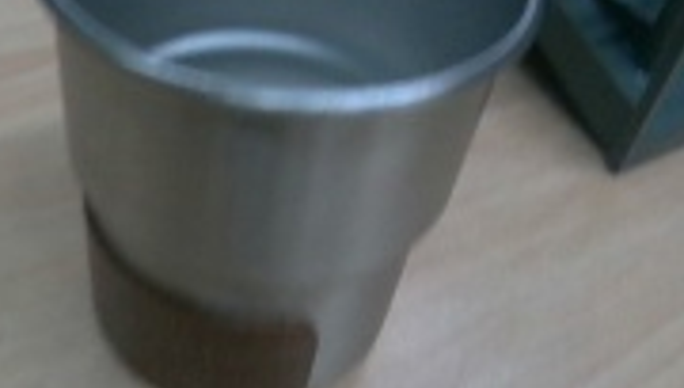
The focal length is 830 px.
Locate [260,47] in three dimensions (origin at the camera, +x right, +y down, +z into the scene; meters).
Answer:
(-0.018, -0.031, 0.183)

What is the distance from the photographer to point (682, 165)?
0.806 ft

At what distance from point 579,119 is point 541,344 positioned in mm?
85

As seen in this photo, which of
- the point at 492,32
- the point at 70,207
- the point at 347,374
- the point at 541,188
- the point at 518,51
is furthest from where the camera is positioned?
the point at 541,188

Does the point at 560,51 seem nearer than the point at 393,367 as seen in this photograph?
No

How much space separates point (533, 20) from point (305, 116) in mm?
40

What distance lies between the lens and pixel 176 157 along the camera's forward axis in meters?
0.115

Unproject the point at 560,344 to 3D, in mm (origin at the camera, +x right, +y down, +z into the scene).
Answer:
(49, 34, 193)

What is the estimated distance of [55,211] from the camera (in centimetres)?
19.5

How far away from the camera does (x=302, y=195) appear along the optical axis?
11.9cm

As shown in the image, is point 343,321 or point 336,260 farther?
point 343,321

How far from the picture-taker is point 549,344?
0.631ft

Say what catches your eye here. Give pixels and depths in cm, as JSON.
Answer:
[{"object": "steel cup", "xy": [286, 112], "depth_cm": 10.7}]

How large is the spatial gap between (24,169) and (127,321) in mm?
70

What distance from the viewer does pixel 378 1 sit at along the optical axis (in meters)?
0.172

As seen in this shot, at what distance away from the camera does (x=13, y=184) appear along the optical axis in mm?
198

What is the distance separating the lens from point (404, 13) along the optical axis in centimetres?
16.9

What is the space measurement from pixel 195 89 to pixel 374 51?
0.078m
